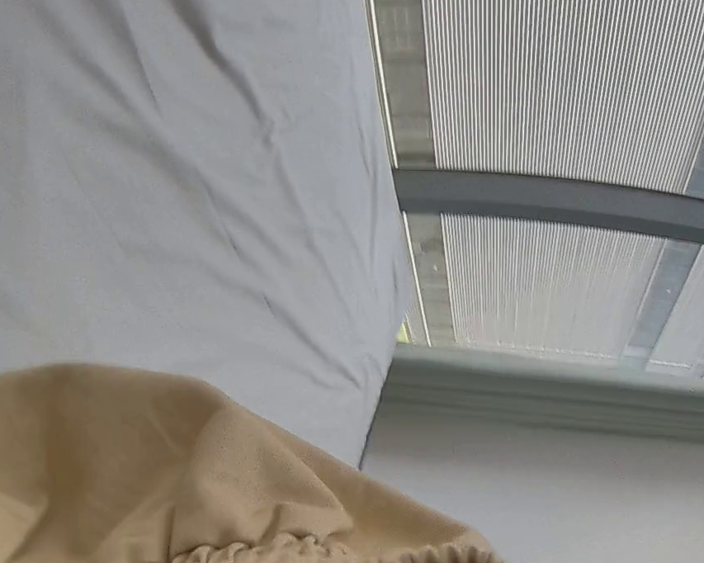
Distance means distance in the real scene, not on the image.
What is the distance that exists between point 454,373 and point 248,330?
120.5cm

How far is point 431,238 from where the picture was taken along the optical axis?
57.98 inches

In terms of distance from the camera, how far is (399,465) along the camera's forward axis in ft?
6.162

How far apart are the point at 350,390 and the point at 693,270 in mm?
1190

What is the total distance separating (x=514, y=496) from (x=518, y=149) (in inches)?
55.82

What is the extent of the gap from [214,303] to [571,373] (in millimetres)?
1421

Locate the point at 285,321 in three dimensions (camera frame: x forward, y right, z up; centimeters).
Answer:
(81.0, -12.2, -7.0)

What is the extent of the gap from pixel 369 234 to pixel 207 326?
0.621m

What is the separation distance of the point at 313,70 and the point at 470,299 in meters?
1.054

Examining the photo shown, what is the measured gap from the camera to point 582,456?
5.396ft

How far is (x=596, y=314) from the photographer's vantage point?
1.437 m

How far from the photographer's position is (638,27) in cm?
87.9

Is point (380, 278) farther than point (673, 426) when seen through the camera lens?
No

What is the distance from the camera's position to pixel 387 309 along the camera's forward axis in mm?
1345

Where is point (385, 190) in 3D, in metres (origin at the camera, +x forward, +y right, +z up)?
(1.251, 0.088, 0.258)

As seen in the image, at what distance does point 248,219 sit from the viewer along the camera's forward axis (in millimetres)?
703

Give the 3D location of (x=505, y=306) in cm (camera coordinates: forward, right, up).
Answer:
(157.5, 57.6, -8.3)

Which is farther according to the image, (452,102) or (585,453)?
(585,453)

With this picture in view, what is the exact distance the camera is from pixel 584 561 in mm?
1324

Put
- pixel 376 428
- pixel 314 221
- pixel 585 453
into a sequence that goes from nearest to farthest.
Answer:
pixel 314 221 < pixel 585 453 < pixel 376 428

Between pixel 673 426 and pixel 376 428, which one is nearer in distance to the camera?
pixel 673 426

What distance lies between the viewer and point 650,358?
1.470 m

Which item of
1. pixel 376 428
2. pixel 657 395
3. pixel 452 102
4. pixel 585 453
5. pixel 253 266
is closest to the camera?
pixel 253 266
